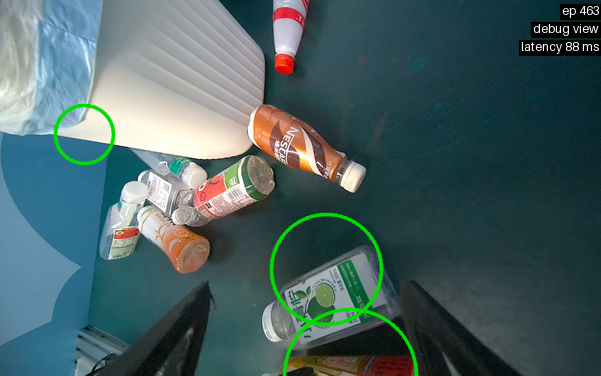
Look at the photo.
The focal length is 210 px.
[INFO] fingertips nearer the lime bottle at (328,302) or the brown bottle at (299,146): The lime bottle.
